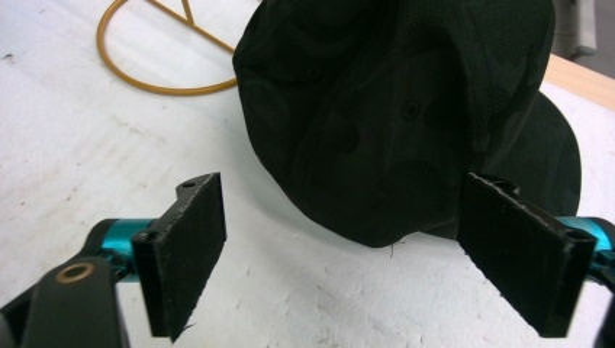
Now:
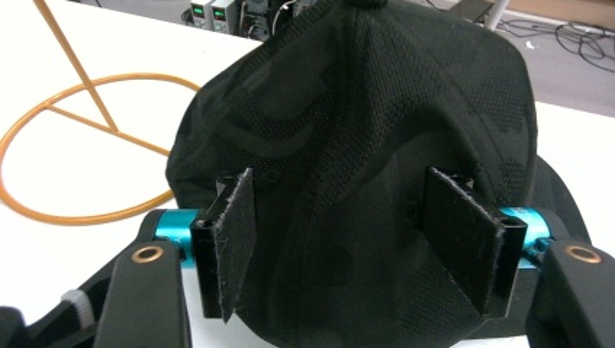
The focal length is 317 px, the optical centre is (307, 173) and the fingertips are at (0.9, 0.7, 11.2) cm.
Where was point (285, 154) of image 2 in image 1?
[328, 56]
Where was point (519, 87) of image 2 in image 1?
[532, 30]
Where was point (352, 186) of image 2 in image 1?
[370, 80]
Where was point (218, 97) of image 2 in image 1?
[285, 0]
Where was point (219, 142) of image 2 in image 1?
[280, 37]
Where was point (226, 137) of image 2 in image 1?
[286, 33]
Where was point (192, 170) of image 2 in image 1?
[254, 58]
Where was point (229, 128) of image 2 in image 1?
[289, 26]
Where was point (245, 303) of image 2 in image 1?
[277, 163]
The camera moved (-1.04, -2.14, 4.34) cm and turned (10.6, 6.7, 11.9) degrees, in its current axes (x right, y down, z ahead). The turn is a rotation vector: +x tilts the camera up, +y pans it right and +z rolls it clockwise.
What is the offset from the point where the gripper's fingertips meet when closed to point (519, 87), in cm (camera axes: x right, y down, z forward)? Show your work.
In image 1: (532, 30)
Lens distortion: small
Without the rotation = (532, 30) rotated by (-10.6, -6.7, -11.9) degrees = (444, 69)
Disparity in x = 444 − 519 = -75 px
Pixels from centre = 444 − 307 = 137 px
Depth = (focal length × move right − pixels from centre × move ahead) ÷ disparity = (317 × (-1.04) − 137 × 4.34) ÷ (-75) = (-329.68 − 594.58) ÷ (-75) = -924.26 ÷ (-75) = 12.3 cm
Right of the camera ≈ 8.4 cm
Down from the camera ≈ -3.4 cm
Offset = (right, down, depth) − fingertips = (8.4, -3.4, 12.3) − (0.9, 0.7, 11.2) = (7.5, -4.1, 1.1) cm
Is that point where the fingertips would close? no
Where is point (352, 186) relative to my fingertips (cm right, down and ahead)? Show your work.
In image 1: (370, 80)
Lens distortion: small
Without the rotation = (370, 80) rotated by (-10.6, -6.7, -11.9) degrees = (317, 135)
Disparity in y = 135 − 186 = -51 px
Pixels from centre = 135 − 173 = -38 px
Depth = (focal length × move down − pixels from centre × move ahead) ÷ disparity = (317 × (-2.14) − (-38) × 4.34) ÷ (-51) = (-678.38 − (-164.92)) ÷ (-51) = -513.46 ÷ (-51) = 10.1 cm
Right of the camera = (x − centre x) × depth ÷ focal length = (352 − 307) × 10.1 ÷ 317 = 1.4 cm
Down from the camera = (y − centre y) × depth ÷ focal length = (186 − 173) × 10.1 ÷ 317 = 0.4 cm
Offset = (right, down, depth) − fingertips = (1.4, 0.4, 10.1) − (0.9, 0.7, 11.2) = (0.5, -0.3, -1.1) cm
Is that point where the fingertips would close? yes
